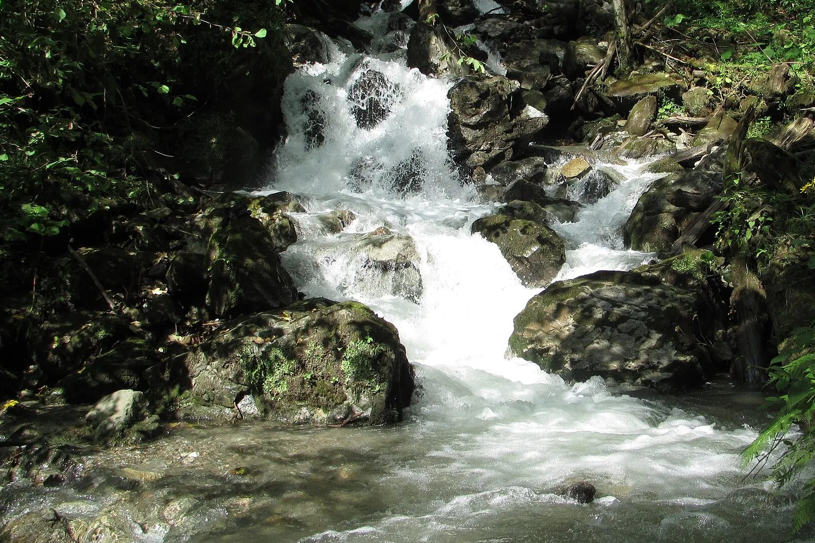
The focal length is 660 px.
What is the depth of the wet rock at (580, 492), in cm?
428.5
